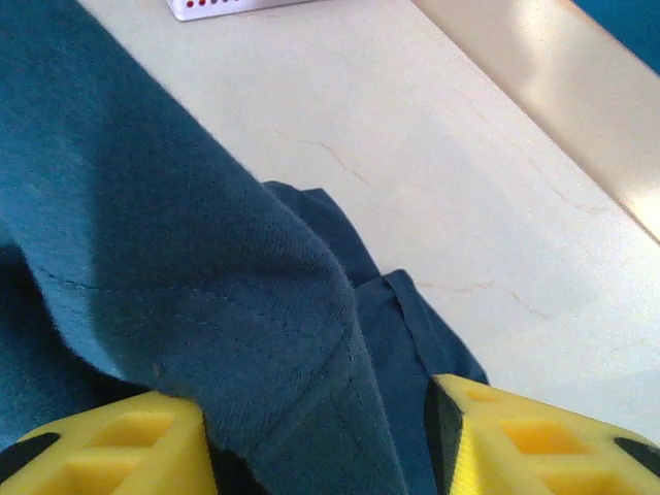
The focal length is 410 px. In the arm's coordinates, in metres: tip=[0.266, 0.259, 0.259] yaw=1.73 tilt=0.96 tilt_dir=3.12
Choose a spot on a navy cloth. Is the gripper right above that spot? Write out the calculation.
Navy cloth: pixel (166, 273)
Spot straight below the gripper: (250, 434)
Offset right in the image ≈ -0.037 m
Offset up in the image ≈ 0.015 m
Image right, in the arm's axes = (cos(yaw), sin(yaw)) = (cos(1.73), sin(1.73)) = (-0.159, 0.987)
Image up, in the arm's axes = (-sin(yaw), cos(yaw)) = (-0.987, -0.159)
Move = offset right · image right + offset up · image up = -0.037 · (-0.159, 0.987) + 0.015 · (-0.987, -0.159) = (-0.009, -0.039) m
New position = tip + move = (0.266, 0.259) + (-0.009, -0.039) = (0.257, 0.220) m
Distance to move = √((-0.009)² + (-0.039)²) = 0.040 m
Lined up (within 0.02 m)? 0.040 ≥ 0.02, so no
